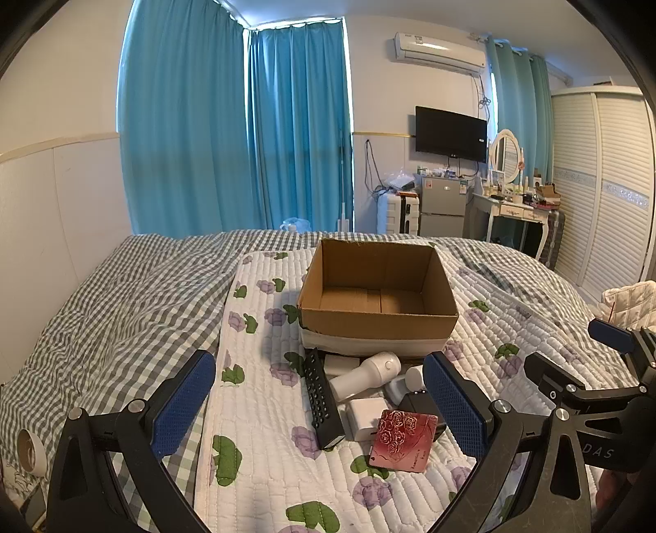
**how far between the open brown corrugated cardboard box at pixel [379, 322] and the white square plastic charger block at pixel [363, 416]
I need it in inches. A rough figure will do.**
Approx. 5in

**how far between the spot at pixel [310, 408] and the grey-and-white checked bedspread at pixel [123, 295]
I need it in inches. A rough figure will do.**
Approx. 22in

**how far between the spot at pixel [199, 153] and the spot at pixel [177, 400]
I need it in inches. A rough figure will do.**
Approx. 63in

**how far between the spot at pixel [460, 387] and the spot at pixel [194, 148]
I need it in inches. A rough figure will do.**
Approx. 63in

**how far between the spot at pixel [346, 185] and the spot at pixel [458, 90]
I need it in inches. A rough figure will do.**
Approx. 60in

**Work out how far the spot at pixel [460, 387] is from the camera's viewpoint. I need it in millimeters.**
Approx. 77mm

